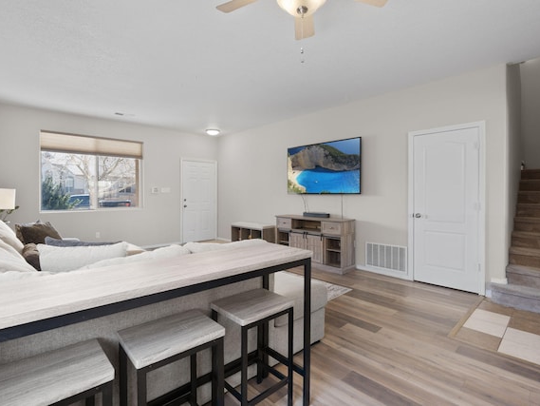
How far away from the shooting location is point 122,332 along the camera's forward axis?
50.0 inches

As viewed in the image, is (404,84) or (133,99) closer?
(404,84)

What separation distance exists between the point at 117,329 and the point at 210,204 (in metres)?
5.92

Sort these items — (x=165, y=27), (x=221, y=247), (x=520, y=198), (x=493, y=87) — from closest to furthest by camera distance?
1. (x=221, y=247)
2. (x=165, y=27)
3. (x=493, y=87)
4. (x=520, y=198)

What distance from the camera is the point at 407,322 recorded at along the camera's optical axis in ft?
8.59

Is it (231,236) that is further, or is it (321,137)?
(231,236)

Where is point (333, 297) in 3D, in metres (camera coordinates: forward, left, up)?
(3.27, -0.73, -1.08)

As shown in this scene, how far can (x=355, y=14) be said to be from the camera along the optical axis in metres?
2.28

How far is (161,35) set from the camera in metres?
2.61

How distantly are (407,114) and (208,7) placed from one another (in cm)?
288

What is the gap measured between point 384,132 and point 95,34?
11.8ft

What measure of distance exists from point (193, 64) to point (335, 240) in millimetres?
3132

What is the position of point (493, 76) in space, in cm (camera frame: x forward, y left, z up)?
(316, -251, 142)

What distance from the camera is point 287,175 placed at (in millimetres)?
5524

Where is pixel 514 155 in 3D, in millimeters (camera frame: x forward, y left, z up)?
(3590, -3144, 609)

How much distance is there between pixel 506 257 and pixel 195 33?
3988 mm

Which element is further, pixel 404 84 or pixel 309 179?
pixel 309 179

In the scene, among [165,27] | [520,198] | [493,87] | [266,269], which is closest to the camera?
[266,269]

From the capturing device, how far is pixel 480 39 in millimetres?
2598

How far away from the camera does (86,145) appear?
5.47 metres

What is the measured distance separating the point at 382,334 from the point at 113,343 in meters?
2.06

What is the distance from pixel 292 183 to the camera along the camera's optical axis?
532cm

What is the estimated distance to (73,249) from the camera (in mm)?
1805
